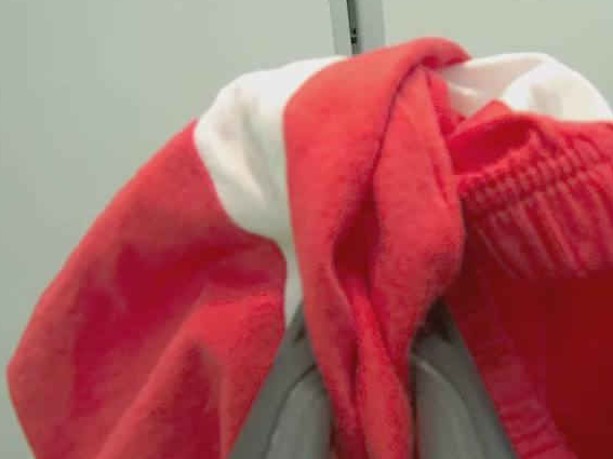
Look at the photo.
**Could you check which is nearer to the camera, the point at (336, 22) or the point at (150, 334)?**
The point at (150, 334)

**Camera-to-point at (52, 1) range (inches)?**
Approximately 20.7 in

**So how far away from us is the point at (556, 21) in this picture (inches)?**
Approximately 35.9 in

